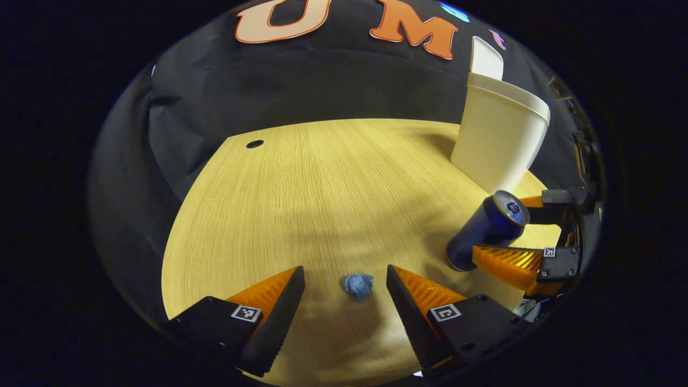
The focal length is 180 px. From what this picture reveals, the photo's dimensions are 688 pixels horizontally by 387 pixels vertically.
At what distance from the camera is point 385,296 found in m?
0.150

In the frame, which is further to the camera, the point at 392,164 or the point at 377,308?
the point at 392,164

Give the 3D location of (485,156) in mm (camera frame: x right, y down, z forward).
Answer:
(284, -89, 248)

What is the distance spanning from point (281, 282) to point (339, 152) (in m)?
0.320

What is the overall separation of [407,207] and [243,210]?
10.07 inches

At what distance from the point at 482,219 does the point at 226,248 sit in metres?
0.311

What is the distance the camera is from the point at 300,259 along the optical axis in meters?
0.184

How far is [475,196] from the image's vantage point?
266 mm

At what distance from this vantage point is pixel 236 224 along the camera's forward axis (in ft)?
0.719

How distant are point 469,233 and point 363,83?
596mm

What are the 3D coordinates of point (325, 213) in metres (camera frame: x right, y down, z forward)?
(-0.024, 0.029, 0.240)

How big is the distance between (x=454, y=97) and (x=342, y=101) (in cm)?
51.0

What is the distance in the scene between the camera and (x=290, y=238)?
8.13 inches

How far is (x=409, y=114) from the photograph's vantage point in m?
0.614

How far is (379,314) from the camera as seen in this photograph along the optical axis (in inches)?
5.28

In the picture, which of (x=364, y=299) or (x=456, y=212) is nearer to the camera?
(x=364, y=299)

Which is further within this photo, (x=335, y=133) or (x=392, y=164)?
(x=335, y=133)

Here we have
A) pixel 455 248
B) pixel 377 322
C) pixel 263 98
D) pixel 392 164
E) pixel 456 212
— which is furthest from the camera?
pixel 263 98

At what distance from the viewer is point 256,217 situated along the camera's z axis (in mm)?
231

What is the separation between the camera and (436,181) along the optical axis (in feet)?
0.979

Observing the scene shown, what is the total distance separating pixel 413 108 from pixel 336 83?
343 millimetres

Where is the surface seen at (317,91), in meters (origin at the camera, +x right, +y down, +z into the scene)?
(-0.084, -0.389, 0.469)

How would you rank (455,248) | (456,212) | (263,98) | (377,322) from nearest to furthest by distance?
(377,322) < (455,248) < (456,212) < (263,98)
